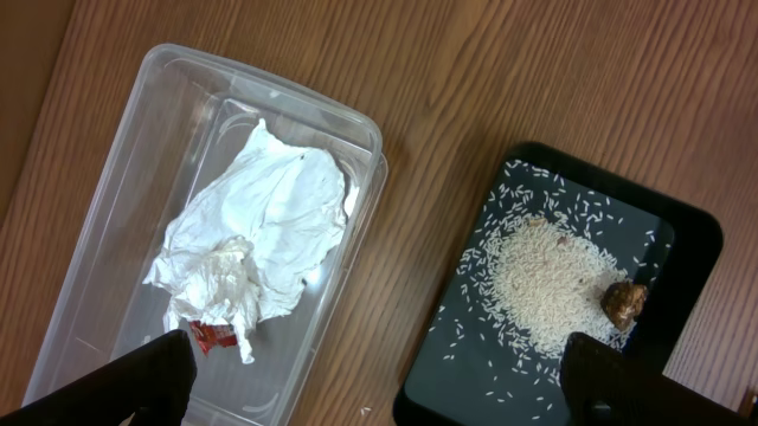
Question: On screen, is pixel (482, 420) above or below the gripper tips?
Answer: In the image, pixel (482, 420) is below the gripper tips.

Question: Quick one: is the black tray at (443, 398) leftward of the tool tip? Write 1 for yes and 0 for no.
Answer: 0

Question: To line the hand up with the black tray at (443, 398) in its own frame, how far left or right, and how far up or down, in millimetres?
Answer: It's 63 mm to the right and 241 mm down in the gripper's frame.

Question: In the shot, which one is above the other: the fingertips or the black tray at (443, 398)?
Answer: The fingertips appear above the black tray at (443, 398) in the shot.

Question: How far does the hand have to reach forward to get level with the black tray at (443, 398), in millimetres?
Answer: 186 mm from the fingertips.

